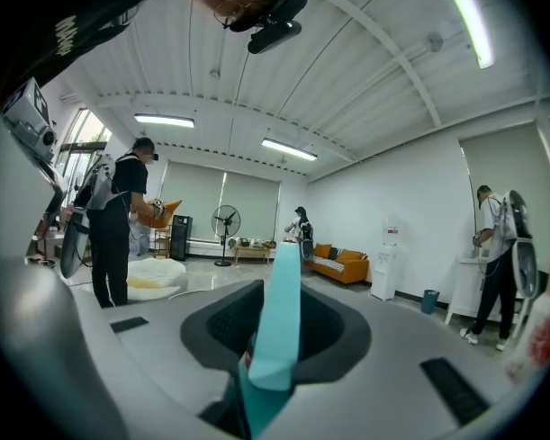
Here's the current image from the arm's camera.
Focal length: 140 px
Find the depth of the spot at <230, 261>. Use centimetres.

Its depth is about 340.4 cm.

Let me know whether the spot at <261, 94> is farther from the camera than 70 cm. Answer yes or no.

yes

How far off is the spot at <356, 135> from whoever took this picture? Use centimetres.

205.1 cm, roughly.

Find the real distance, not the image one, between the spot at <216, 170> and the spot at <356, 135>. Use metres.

They're about 3.609 m apart.

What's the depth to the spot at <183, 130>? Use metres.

It's about 2.350 m away.

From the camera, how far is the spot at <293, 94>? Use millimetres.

The spot at <293, 94> sits about 1477 mm away.

